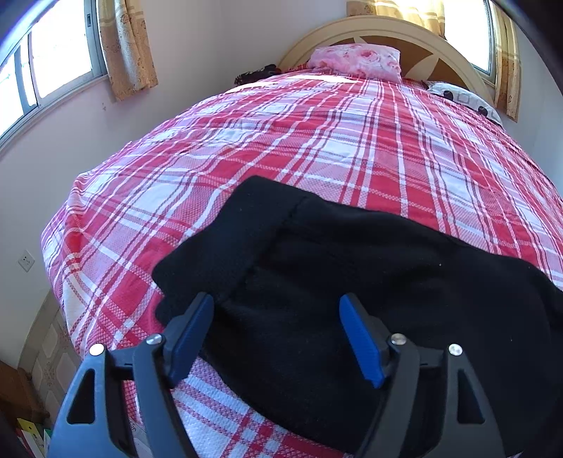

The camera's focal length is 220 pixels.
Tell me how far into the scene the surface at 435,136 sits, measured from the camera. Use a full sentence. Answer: The distance from the camera to the surface at 435,136 is 29.6cm.
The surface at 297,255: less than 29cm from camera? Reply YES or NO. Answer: YES
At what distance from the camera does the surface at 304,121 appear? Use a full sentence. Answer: Relative to the camera, the surface at 304,121 sits at a depth of 33.1cm.
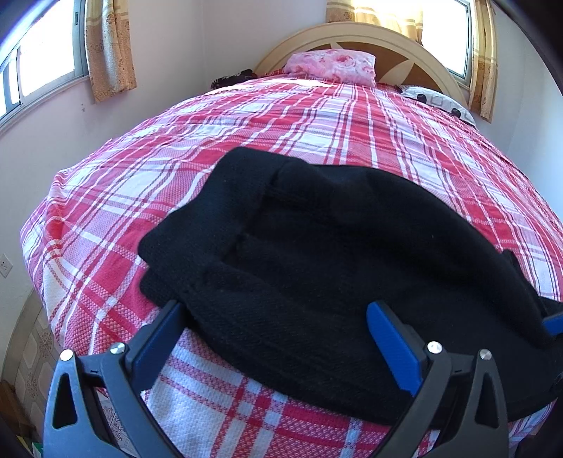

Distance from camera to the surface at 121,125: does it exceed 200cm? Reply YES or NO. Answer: NO
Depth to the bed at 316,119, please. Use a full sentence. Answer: The camera is separated from the bed at 316,119 by 34.3cm.
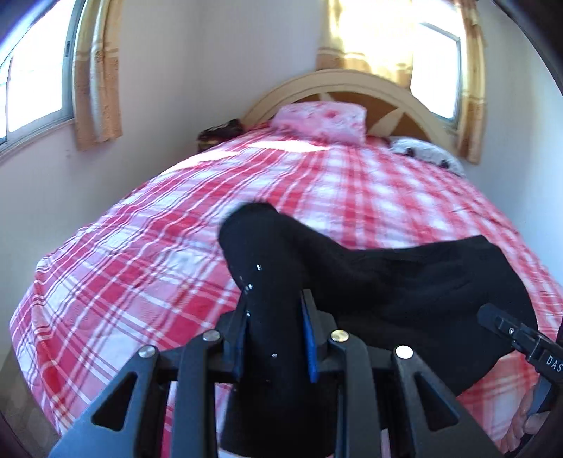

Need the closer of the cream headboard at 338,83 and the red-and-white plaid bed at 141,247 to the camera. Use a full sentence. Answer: Out of the cream headboard at 338,83 and the red-and-white plaid bed at 141,247, closest to the camera is the red-and-white plaid bed.
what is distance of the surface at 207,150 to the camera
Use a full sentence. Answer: In this image, the depth of the surface at 207,150 is roughly 86.1cm.
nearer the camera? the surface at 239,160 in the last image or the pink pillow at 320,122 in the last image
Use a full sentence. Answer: Of the surface at 239,160 in the last image and the pink pillow at 320,122 in the last image, the lower depth value goes to the surface at 239,160 in the last image.
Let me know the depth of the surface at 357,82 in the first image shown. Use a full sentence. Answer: From where the picture was taken, the surface at 357,82 in the first image shown is about 71.8cm away.
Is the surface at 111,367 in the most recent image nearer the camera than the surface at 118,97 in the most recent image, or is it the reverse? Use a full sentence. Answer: Of the surface at 111,367 in the most recent image and the surface at 118,97 in the most recent image, the camera is closer to the surface at 111,367 in the most recent image.
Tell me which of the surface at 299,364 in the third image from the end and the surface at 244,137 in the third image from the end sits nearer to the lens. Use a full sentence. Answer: Of the surface at 299,364 in the third image from the end and the surface at 244,137 in the third image from the end, the lower depth value goes to the surface at 299,364 in the third image from the end.
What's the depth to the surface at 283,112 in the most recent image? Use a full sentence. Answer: Relative to the camera, the surface at 283,112 in the most recent image sits at a depth of 116.8cm.
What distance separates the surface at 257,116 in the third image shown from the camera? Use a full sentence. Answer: Seen from the camera, the surface at 257,116 in the third image shown lies at a depth of 158.9cm.
